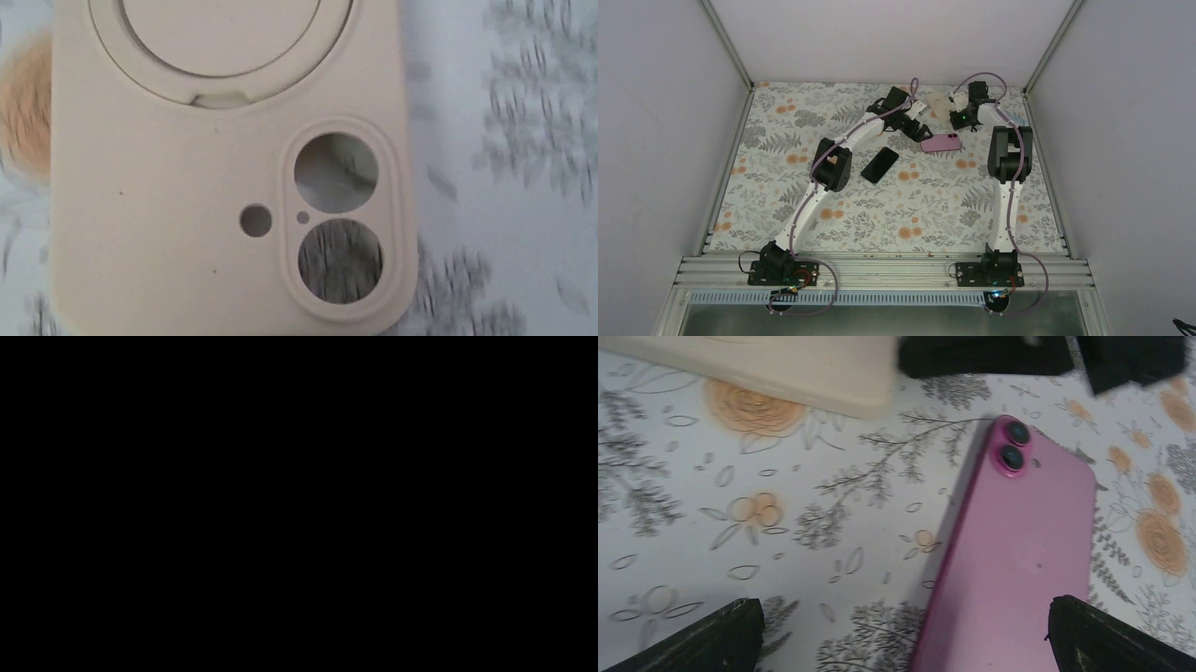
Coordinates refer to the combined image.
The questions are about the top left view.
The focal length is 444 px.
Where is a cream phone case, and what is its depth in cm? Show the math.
Location: (223, 174)
Endpoints: (52, 157), (411, 157)
Apparent size = 411 − 52 = 359 px
Real size ≈ 7.4 cm
Depth = focal length × real size / apparent size = 444 × 7.4 / 359 = 9.2 cm
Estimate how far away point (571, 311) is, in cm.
9.5
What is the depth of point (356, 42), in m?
0.09
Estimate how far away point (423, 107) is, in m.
0.10
